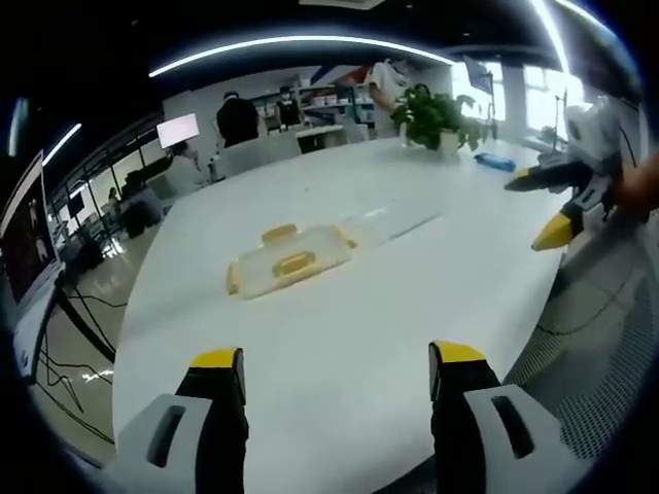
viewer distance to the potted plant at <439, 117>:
61 centimeters
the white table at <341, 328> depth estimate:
22 centimeters
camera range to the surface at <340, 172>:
70 centimeters
